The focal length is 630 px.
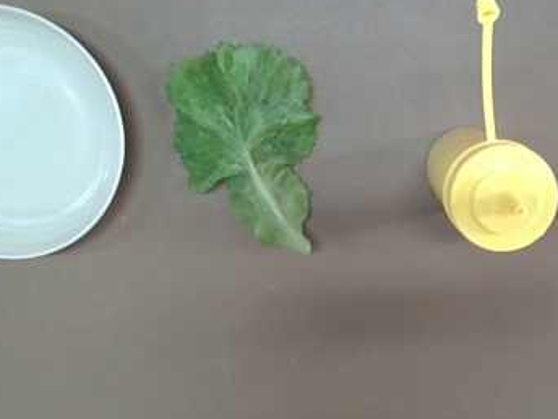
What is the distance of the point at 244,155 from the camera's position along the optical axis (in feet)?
1.669

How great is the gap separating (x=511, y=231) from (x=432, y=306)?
0.203 meters

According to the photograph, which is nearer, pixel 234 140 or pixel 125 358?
pixel 234 140

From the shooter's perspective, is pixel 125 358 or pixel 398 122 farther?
pixel 125 358

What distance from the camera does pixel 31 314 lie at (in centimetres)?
58.1

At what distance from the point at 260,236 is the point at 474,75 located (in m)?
0.219

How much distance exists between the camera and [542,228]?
1.108 ft

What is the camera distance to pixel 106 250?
0.559 metres

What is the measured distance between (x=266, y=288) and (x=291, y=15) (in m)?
0.225

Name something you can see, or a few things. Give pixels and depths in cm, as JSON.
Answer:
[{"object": "yellow squeeze bottle", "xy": [495, 192], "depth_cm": 33.1}, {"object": "lettuce leaf", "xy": [247, 140], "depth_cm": 50.6}]

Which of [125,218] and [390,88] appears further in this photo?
[125,218]

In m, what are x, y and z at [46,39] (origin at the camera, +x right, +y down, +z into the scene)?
(-0.179, -0.132, 0.519)

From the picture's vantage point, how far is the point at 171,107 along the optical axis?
0.528 metres

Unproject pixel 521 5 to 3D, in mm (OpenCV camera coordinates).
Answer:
(189, -159, 470)

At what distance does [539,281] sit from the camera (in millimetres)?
507

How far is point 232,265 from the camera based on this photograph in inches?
21.45

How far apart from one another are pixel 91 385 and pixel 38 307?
0.083 metres

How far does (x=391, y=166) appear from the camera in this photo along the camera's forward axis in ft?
1.670
